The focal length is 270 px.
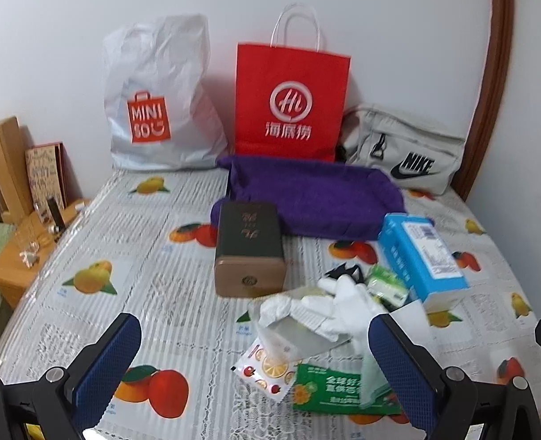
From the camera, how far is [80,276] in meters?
0.306

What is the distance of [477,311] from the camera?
331 mm

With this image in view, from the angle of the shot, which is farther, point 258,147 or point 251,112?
point 258,147

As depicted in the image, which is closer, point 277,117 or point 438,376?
point 438,376

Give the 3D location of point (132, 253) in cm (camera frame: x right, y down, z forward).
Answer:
(-20.0, 4.7, 35.7)

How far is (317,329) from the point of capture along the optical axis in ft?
0.898

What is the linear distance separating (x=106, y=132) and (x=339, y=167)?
2.054 ft

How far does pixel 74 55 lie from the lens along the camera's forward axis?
19.37 inches

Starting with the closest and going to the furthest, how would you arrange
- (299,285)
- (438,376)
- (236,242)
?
(438,376) < (236,242) < (299,285)

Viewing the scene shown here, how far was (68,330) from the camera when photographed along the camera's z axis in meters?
0.240

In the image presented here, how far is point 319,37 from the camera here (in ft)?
1.774

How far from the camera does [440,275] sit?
31.1cm

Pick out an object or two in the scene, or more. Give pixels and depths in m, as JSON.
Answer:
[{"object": "purple cloth bin", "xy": [313, 196], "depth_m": 0.524}]

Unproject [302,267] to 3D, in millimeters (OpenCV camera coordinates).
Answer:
(45, 67, 380)

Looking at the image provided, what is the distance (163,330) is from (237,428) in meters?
0.136

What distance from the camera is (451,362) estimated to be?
262mm

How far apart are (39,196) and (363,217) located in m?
0.945

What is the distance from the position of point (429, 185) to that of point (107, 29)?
0.907 m
